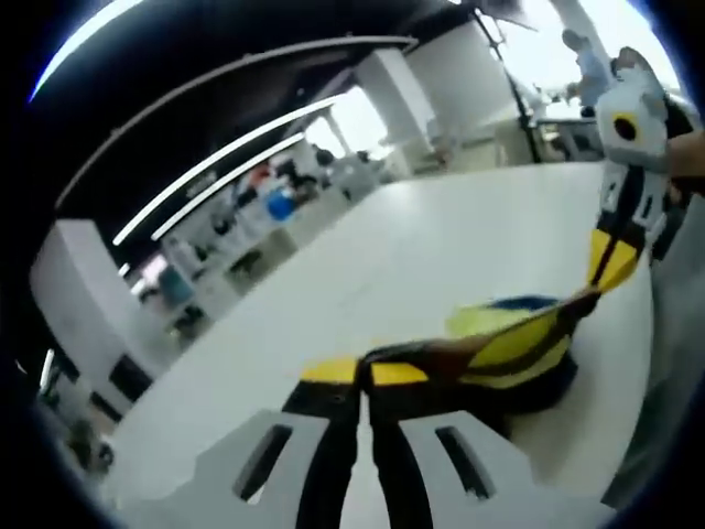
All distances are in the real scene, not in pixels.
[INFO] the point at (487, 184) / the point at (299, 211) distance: 78.6 inches.
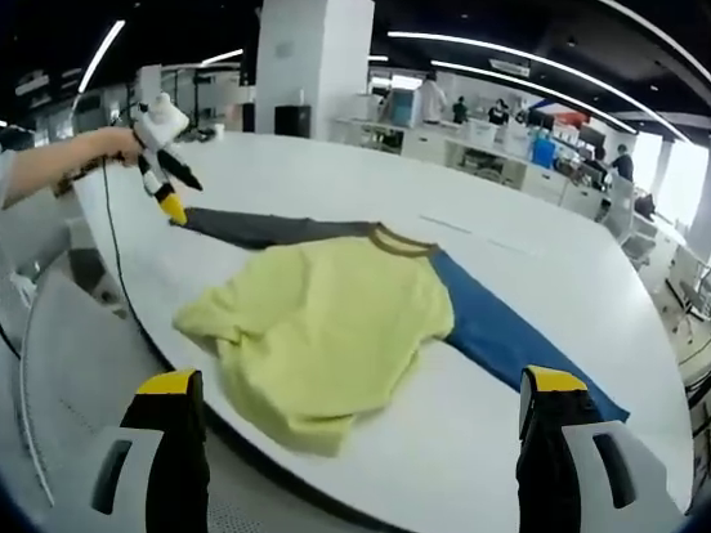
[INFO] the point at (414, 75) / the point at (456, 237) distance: 246.3 inches.
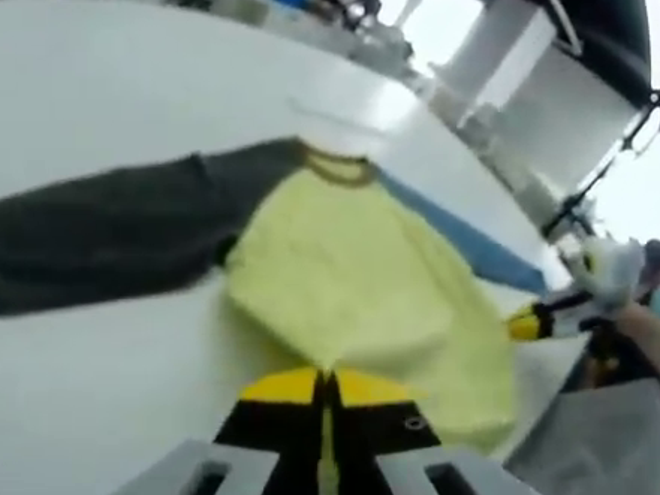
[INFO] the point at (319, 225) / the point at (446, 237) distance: 8.7 inches.
